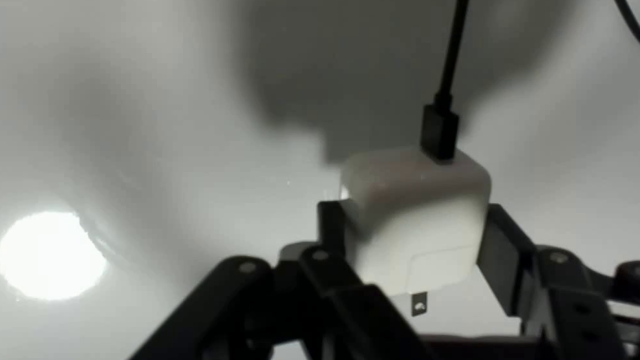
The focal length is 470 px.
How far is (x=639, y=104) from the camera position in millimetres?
243

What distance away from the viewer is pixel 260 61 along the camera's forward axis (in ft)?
0.60

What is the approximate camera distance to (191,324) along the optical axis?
9.7 centimetres

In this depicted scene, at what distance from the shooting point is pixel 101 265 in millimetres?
193

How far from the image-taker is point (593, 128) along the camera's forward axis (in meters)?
0.24

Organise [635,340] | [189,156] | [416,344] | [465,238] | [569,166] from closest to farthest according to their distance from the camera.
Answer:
[416,344], [635,340], [465,238], [189,156], [569,166]

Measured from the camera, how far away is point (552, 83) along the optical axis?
0.22 metres

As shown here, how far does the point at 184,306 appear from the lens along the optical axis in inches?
4.06

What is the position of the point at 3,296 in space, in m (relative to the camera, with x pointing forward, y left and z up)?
(0.187, 0.123, -0.045)

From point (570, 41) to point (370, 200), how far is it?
0.14 metres

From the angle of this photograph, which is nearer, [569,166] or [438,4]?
[438,4]

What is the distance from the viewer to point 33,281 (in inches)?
7.41

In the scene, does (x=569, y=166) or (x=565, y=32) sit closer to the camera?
(x=565, y=32)

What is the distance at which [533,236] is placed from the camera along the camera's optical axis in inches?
9.99

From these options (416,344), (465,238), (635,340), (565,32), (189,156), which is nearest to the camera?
(416,344)

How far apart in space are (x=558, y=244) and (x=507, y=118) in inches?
3.40

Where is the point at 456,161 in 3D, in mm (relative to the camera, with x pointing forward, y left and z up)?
(159, -46, 6)

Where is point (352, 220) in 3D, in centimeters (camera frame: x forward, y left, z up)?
(15.3, -1.1, -1.3)

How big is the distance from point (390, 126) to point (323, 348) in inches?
4.79

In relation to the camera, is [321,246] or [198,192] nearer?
[321,246]

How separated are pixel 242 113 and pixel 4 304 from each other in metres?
0.12

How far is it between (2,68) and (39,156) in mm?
31

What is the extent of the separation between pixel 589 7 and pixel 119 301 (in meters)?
0.25
